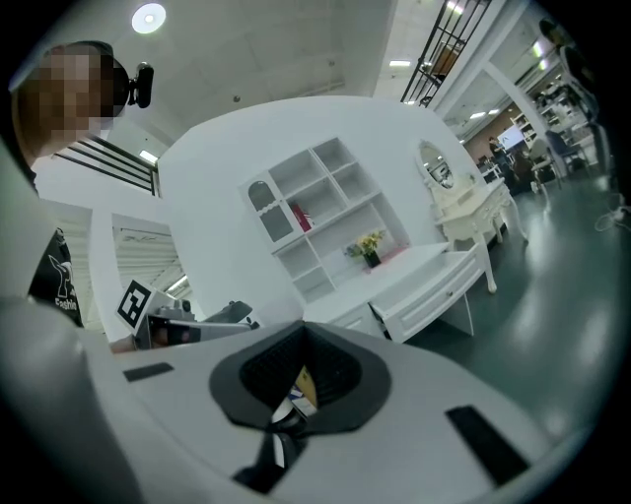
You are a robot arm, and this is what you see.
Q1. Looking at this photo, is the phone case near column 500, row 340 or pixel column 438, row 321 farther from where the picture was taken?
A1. phone case not visible

Q2. Can you see the drawer? Yes or no?
A2. yes

